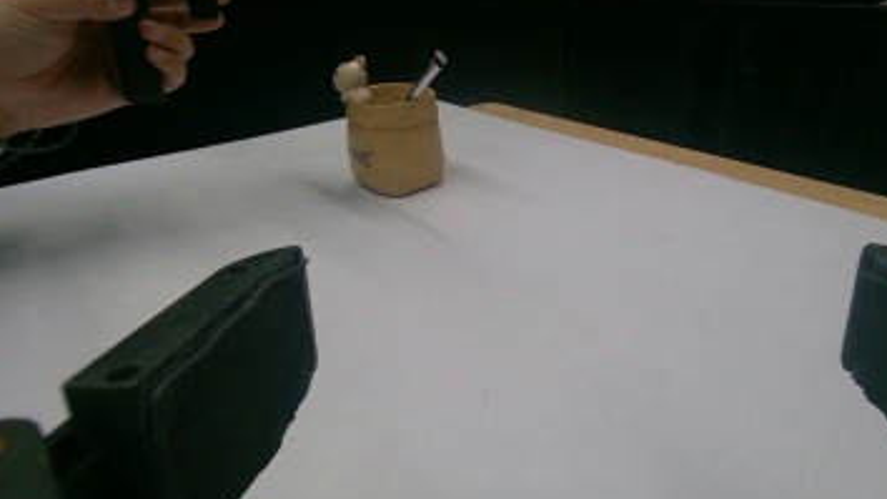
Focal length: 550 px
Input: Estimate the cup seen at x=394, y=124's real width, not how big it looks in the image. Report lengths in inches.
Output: 2.8
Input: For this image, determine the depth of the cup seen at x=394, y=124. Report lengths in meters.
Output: 0.420
